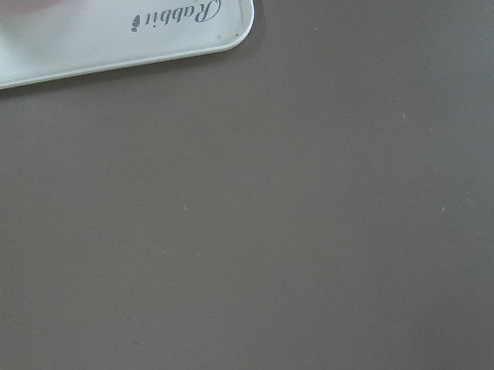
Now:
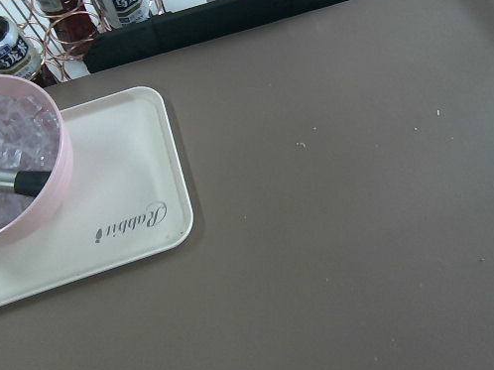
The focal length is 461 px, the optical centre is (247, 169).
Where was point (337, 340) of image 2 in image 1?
[402, 183]
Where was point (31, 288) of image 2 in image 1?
[52, 71]
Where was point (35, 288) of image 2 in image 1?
[56, 72]
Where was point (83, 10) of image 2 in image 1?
out of view
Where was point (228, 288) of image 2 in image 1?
[284, 107]
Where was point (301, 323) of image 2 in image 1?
[363, 159]
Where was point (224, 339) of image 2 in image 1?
[272, 162]
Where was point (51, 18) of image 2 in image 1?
out of view
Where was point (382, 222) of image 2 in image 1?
[481, 60]
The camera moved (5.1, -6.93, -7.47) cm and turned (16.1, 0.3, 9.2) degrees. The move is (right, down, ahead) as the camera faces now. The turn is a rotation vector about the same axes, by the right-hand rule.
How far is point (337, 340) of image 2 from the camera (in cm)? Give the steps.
Match in image 1: (402, 183)
Lens distortion: small
Without the rotation = (402, 183) rotated by (-16.1, -0.3, -9.2) degrees = (417, 290)
Parallax in x = 417 - 337 = 80 px
Pixels from centre = 417 - 247 = 170 px
Depth = (focal length * move right - pixels from centre * move ahead) / parallax = (461 * 5.1 - 170 * (-7.47)) / 80 = (2351.1 - (-1269.9)) / 80 = 3621 / 80 = 45.3 cm
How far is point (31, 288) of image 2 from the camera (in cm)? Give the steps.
Match in image 1: (52, 71)
Lens distortion: small
Without the rotation = (52, 71) rotated by (-16.1, -0.3, -9.2) degrees = (48, 234)
Parallax in y = 234 - 288 = -54 px
Pixels from centre = 234 - 169 = 65 px
Depth = (focal length * move down - pixels from centre * move ahead) / parallax = (461 * (-6.93) - 65 * (-7.47)) / (-54) = (-3194.73 - (-485.55)) / (-54) = -2709.18 / (-54) = 50.2 cm
